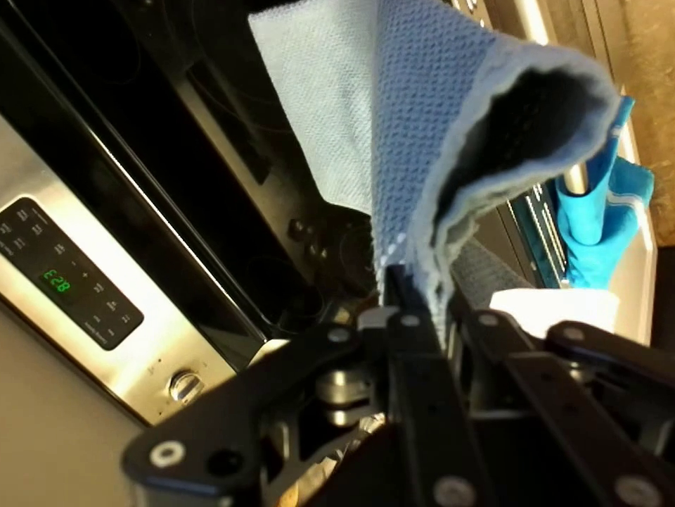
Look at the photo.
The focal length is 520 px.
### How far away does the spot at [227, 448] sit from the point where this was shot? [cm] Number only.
8.8

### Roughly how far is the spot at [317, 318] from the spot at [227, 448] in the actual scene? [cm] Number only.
99.6

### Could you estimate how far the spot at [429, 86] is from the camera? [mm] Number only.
163

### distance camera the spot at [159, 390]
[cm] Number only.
80.5

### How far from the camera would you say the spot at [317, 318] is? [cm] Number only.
107.8

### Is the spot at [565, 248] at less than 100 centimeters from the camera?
Yes.

